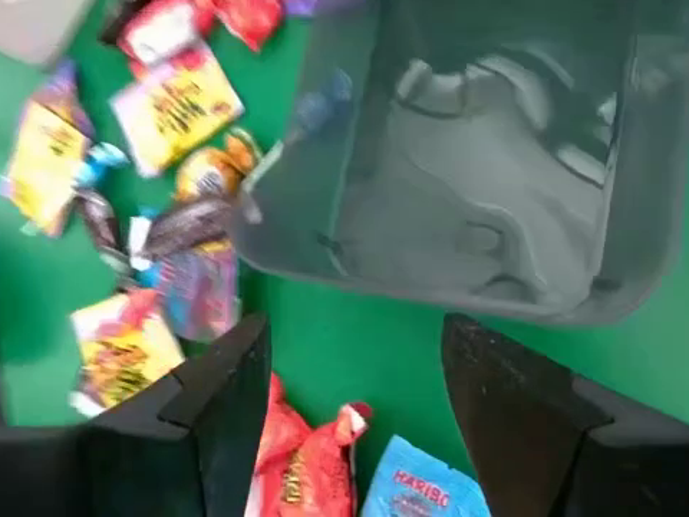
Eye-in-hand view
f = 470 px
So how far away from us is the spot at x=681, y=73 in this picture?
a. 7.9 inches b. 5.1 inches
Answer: a
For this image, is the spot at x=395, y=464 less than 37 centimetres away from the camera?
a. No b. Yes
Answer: b
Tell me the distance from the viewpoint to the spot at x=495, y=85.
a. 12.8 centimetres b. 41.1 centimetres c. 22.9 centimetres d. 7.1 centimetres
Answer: c
